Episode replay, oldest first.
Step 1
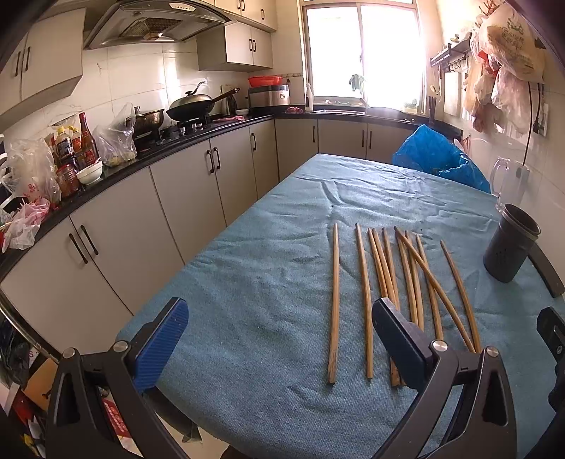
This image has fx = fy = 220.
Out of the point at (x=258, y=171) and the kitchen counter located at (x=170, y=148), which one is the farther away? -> The point at (x=258, y=171) is further away.
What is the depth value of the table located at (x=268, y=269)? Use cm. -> I'd say 27 cm.
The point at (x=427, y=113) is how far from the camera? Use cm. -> Around 137 cm.
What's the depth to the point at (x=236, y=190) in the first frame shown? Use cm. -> About 136 cm from the camera.
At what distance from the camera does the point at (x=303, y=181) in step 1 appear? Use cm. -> Maybe 49 cm.
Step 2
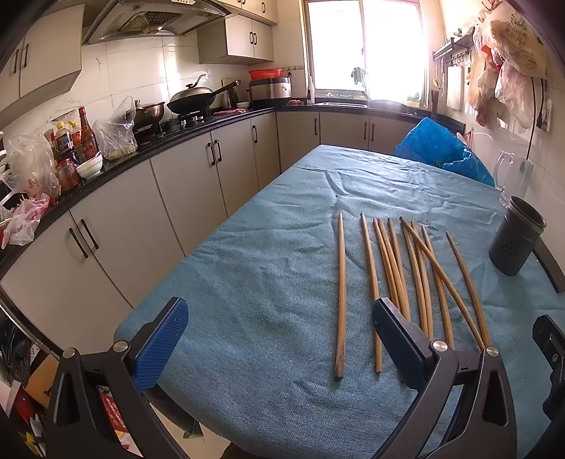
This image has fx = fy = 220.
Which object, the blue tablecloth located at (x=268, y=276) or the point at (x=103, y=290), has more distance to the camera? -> That's the point at (x=103, y=290).
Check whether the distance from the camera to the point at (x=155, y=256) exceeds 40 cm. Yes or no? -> Yes
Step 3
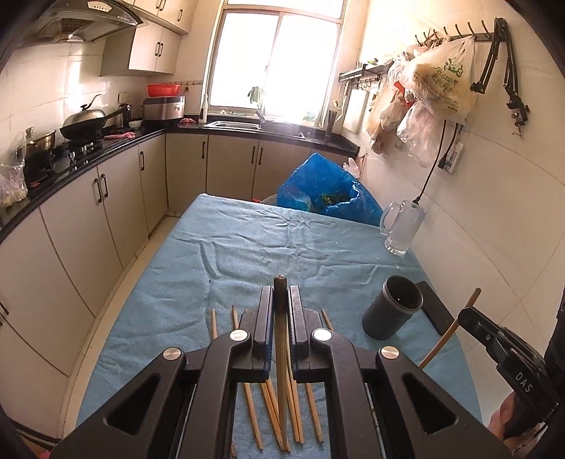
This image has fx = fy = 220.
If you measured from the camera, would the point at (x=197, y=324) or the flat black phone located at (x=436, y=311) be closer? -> It's the point at (x=197, y=324).
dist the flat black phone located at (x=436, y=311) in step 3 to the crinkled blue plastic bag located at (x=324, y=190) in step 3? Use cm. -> Roughly 68 cm.
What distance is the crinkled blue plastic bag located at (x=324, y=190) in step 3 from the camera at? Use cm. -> 93 cm.
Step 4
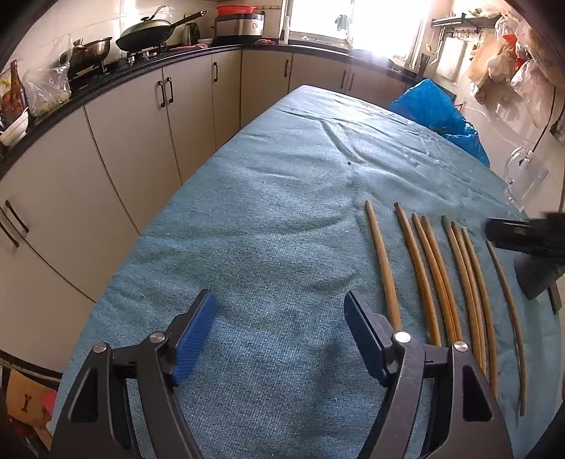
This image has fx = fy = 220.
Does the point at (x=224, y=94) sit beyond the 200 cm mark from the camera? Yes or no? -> No
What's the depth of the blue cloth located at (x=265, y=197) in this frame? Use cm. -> The blue cloth located at (x=265, y=197) sits about 18 cm away.
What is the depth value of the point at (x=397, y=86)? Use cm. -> It's roughly 98 cm from the lens.
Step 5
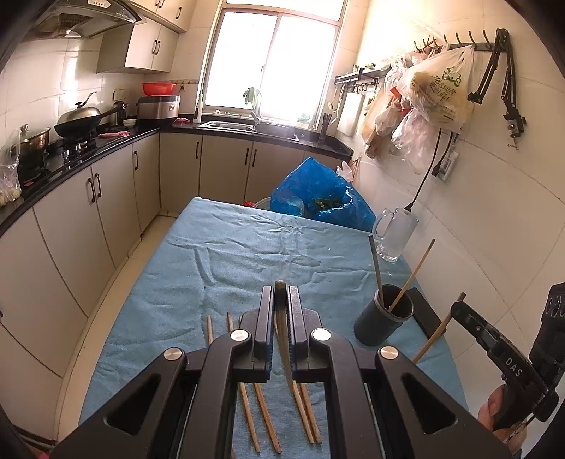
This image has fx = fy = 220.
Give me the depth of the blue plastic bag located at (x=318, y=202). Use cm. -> It's about 96 cm away.
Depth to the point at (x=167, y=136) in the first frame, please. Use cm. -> About 106 cm from the camera.
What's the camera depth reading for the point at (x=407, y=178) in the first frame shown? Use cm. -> About 50 cm from the camera.
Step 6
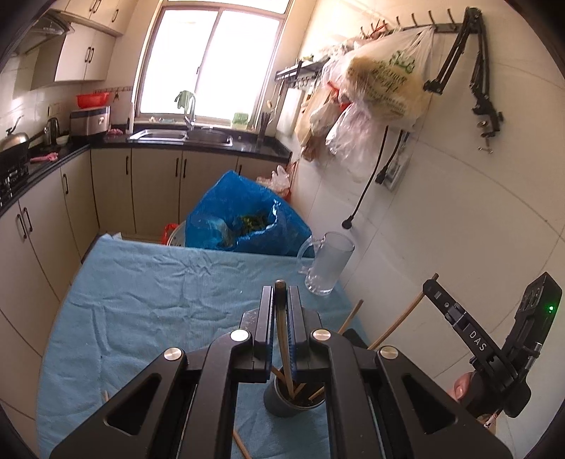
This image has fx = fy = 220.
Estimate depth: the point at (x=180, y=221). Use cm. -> 148 cm, roughly.
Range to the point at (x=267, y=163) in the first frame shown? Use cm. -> It's 165 cm away.
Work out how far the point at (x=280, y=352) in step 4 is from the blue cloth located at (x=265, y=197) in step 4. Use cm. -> They're about 12 cm apart.
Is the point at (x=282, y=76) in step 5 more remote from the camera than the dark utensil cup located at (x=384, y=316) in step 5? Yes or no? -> Yes
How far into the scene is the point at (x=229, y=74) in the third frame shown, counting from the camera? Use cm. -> The point at (x=229, y=74) in the third frame shown sits about 162 cm away.
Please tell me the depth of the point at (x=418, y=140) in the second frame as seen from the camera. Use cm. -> Its depth is about 67 cm.
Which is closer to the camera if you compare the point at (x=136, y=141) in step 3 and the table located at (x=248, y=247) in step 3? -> The closer one is the table located at (x=248, y=247) in step 3.
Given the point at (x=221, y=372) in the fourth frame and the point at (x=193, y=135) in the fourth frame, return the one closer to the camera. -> The point at (x=221, y=372) in the fourth frame is nearer.
